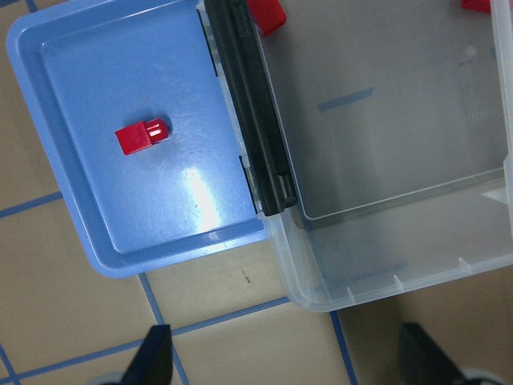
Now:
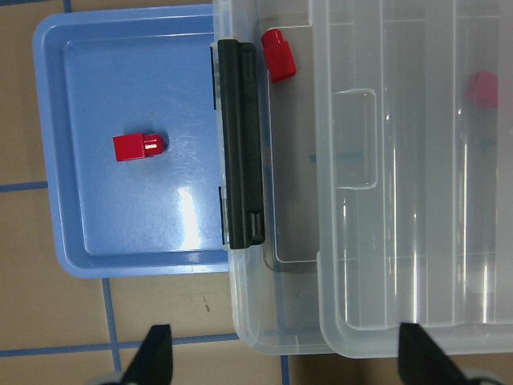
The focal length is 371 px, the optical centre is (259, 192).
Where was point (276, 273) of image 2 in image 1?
[308, 231]
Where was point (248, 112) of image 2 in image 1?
[253, 71]
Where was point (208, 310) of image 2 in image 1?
[248, 282]
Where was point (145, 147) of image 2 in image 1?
[150, 134]
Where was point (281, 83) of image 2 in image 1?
[274, 34]
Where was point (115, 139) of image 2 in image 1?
[117, 133]
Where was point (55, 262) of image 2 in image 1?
[89, 269]
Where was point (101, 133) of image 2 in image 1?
[101, 130]
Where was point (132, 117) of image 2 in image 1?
[128, 107]
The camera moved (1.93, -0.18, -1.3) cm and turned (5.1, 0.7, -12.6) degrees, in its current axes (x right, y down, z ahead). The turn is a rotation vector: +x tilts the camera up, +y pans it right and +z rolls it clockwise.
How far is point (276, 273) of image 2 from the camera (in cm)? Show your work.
Match in image 1: (308, 231)
Lens distortion: small
With the camera's turn undone = (308, 231) rotated by (-5.1, -0.7, 12.6) degrees = (291, 274)
Shift in x = 291 - 276 = 15 px
Pixels from centre = 291 - 259 = 32 px
Depth = (focal length * move right - pixels from centre * move ahead) / shift = (371 * 1.93 - 32 * (-1.3)) / 15 = (716.03 - (-41.6)) / 15 = 757.63 / 15 = 50.5 cm
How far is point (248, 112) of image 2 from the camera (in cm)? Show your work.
Match in image 1: (253, 71)
Lens distortion: small
With the camera's turn undone = (253, 71) rotated by (-5.1, -0.7, 12.6) degrees = (271, 107)
Shift in x = 271 - 248 = 23 px
Pixels from centre = 271 - 259 = 12 px
Depth = (focal length * move right - pixels from centre * move ahead) / shift = (371 * 1.93 - 12 * (-1.3)) / 23 = (716.03 - (-15.6)) / 23 = 731.63 / 23 = 31.8 cm
